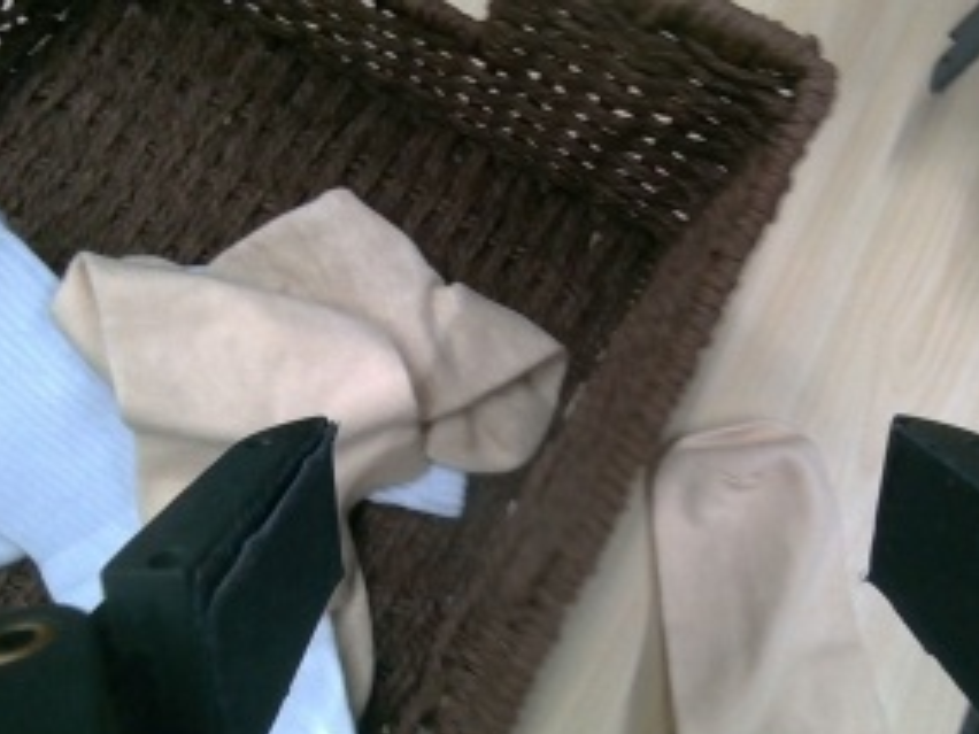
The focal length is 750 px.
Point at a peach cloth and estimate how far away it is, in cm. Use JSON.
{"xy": [311, 325], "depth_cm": 22.1}
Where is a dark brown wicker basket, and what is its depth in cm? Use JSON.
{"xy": [573, 136], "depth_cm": 25.1}
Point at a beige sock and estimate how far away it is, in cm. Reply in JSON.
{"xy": [773, 701], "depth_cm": 26.8}
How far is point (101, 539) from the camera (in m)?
0.23
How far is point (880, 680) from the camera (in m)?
0.28
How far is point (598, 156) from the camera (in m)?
0.25
